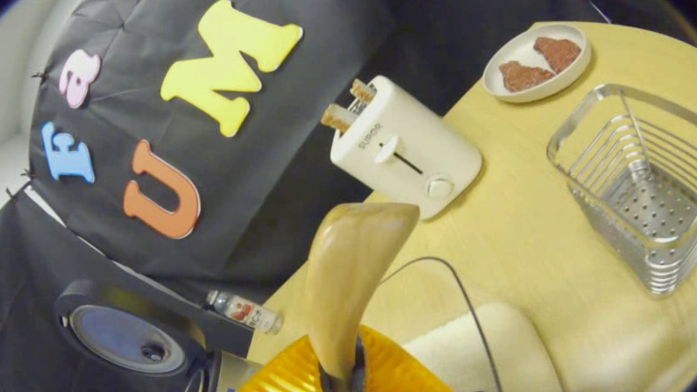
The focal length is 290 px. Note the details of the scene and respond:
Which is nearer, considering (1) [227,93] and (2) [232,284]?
(1) [227,93]

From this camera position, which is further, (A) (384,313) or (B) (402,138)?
(A) (384,313)

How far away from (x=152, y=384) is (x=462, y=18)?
63.51 inches

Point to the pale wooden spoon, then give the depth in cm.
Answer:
(348, 273), 8.5 cm

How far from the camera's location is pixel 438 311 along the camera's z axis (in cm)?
27.6

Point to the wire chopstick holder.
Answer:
(642, 185)

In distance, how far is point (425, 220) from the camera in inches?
16.14

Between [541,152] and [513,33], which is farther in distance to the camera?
[513,33]

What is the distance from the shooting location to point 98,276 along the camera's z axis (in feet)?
2.409

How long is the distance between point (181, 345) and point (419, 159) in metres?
0.425

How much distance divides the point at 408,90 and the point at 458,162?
1.250 ft

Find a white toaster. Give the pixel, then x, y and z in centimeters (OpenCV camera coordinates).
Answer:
(405, 150), at (6.6, -6.0, 32.0)

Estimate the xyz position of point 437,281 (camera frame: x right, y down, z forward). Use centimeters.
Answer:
(10.7, 11.4, 31.1)

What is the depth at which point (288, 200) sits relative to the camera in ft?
2.459

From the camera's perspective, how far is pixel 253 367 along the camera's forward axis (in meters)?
0.291

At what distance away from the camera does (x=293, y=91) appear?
24.90 inches

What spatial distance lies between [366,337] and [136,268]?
1141mm

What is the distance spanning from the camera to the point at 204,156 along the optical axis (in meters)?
0.702

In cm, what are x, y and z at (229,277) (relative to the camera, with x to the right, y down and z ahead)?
(-41.2, 31.5, 87.9)

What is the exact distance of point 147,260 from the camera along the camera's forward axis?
0.842 m
